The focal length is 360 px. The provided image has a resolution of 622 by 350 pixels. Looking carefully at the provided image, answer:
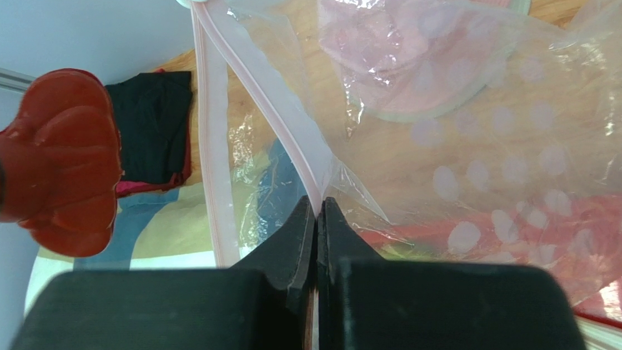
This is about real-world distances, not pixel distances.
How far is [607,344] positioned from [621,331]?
0.021 meters

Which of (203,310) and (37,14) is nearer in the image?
(203,310)

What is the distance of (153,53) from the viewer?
2.362 feet

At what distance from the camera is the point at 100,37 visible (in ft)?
2.126

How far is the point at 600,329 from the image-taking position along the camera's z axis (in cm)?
32.6

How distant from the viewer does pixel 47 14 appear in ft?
1.886

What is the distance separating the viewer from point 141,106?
702 millimetres

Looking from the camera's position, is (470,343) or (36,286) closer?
(470,343)

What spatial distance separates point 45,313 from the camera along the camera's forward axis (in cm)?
3.3

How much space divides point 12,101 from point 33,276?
37.1cm

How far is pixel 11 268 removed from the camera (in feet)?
2.331

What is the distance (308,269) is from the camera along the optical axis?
86 millimetres

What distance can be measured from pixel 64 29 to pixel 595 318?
85.5 centimetres

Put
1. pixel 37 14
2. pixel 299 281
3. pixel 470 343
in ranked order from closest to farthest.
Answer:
pixel 470 343 < pixel 299 281 < pixel 37 14

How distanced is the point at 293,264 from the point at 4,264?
87.1 centimetres

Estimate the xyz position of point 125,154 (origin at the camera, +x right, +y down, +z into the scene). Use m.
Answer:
(-0.373, -0.041, 0.723)

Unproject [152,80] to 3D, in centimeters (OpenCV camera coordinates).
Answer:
(-31.7, -19.0, 71.2)

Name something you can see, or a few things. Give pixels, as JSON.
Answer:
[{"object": "bag", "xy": [498, 149]}]
